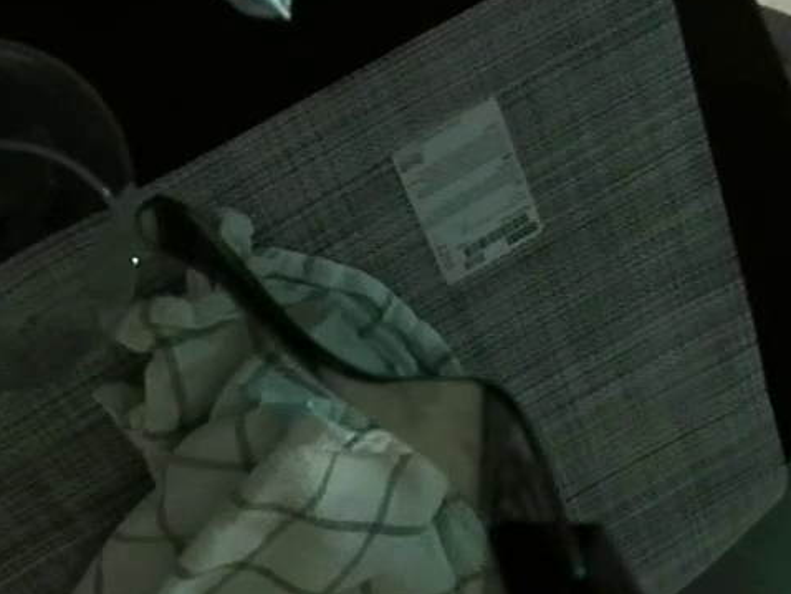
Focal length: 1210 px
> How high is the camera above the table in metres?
0.417
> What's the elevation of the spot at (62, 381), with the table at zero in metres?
0.000
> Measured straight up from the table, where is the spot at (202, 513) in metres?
0.054
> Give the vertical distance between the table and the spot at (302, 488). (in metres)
0.076
